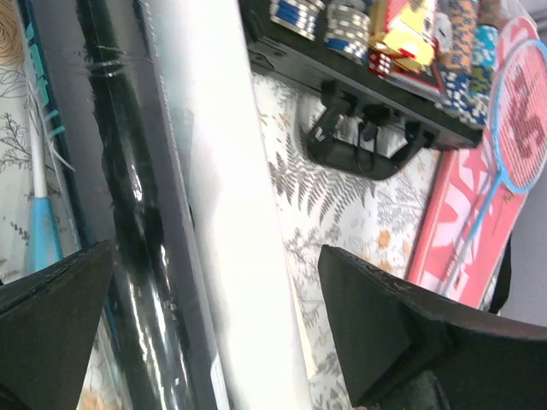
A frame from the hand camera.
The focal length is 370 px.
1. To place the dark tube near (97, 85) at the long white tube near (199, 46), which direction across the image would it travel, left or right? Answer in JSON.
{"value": "right"}
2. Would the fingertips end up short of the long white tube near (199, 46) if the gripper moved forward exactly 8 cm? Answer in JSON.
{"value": true}
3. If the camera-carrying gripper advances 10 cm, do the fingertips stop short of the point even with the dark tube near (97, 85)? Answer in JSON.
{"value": false}
